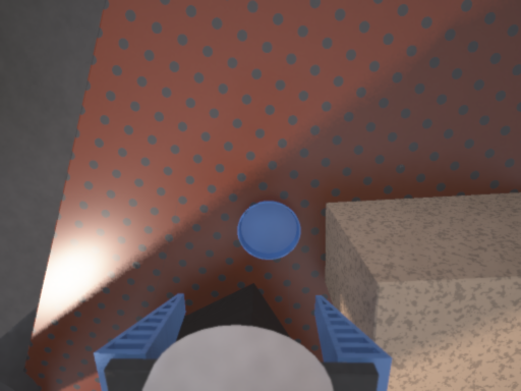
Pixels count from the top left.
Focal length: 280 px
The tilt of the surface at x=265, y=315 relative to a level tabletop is 90°.
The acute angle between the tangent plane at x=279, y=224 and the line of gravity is 90°.
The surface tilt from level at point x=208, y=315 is 90°.
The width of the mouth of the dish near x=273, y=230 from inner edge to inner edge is 5 cm.
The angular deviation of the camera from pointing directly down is 17°.
